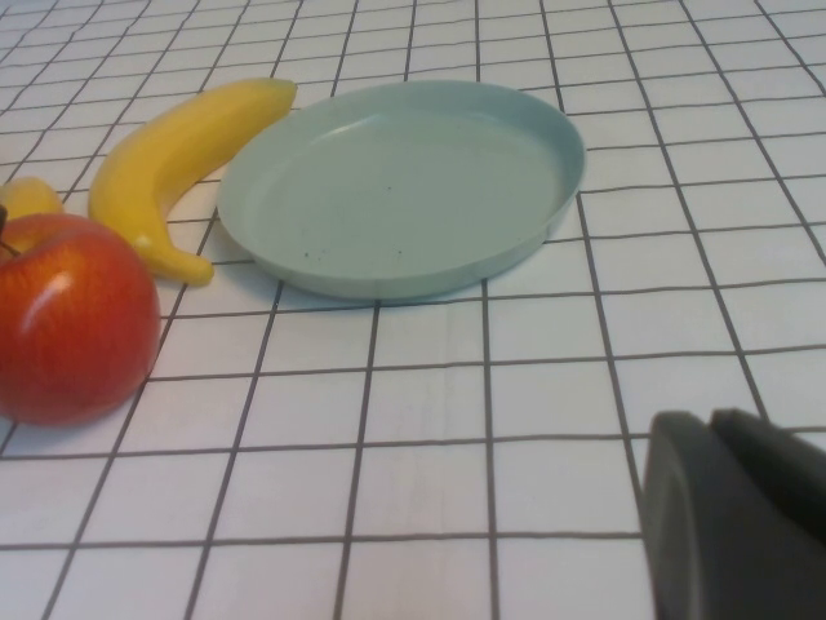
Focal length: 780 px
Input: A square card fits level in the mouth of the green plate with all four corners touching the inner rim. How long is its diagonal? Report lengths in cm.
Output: 17.6
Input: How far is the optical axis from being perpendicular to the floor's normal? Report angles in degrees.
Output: 41
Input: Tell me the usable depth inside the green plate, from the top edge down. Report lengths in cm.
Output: 1.5
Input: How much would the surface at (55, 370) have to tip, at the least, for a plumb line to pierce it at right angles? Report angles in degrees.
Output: 77
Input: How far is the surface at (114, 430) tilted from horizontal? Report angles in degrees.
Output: 0
